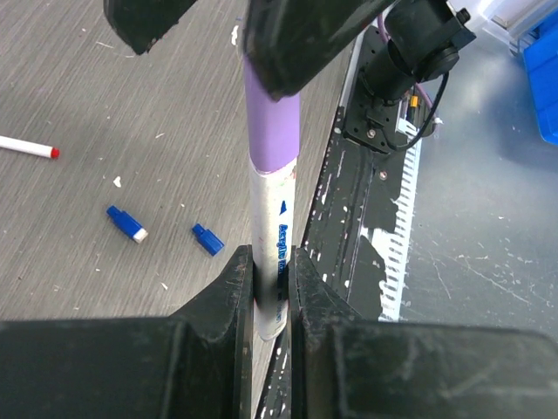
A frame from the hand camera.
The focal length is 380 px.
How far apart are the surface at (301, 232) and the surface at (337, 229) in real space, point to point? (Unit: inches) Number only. 1.8
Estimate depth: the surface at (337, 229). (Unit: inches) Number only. 16.6
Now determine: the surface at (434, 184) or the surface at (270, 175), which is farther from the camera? surface at (434, 184)
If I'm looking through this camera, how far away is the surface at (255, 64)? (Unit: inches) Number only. 2.4
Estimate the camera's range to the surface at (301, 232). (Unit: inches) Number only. 15.9
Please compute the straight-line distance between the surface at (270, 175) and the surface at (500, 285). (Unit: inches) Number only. 19.6
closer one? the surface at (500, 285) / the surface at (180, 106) surface at (180, 106)
